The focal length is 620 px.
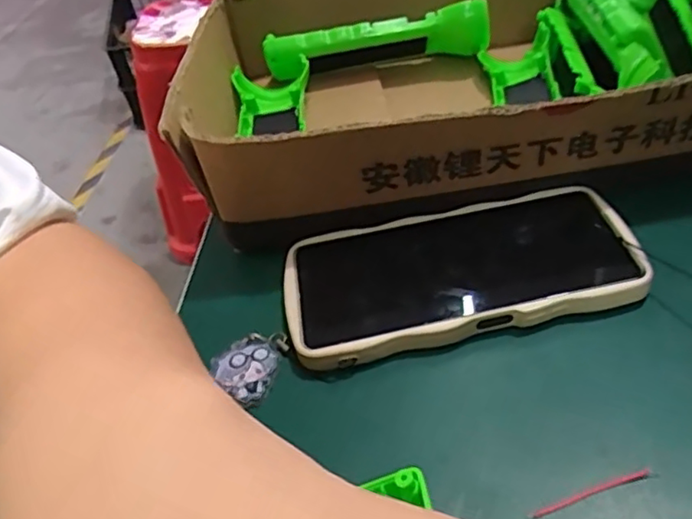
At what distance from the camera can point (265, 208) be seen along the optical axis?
0.32 m

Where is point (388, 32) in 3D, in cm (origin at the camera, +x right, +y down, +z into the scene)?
(3.1, -16.3, 43.9)

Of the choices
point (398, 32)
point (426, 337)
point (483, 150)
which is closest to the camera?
point (426, 337)

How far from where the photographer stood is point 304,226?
327 mm

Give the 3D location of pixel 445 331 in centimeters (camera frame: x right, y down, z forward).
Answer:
(4.4, 3.2, 27.2)

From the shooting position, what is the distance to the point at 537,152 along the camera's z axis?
30.5 cm

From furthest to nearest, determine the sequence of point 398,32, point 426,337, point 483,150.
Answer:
1. point 398,32
2. point 483,150
3. point 426,337

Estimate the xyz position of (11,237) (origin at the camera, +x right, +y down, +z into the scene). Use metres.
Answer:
(-0.120, -0.008, 0.242)

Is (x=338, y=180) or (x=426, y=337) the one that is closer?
(x=426, y=337)

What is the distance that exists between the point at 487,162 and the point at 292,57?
0.646 feet

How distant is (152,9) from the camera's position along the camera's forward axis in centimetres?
139.7

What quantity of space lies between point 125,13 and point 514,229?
92.28 inches

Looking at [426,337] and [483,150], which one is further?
[483,150]

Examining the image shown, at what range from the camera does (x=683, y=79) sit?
0.907 feet

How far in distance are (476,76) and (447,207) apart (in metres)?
0.18

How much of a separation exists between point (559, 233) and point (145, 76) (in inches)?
44.96

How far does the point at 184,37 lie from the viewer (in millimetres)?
1365

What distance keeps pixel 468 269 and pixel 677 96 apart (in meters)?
0.13

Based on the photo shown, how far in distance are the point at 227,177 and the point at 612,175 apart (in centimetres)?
20.0

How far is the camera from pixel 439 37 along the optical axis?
0.44 meters

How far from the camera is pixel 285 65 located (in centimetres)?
45.4

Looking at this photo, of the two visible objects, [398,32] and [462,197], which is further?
[398,32]

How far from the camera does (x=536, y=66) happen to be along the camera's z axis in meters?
0.41
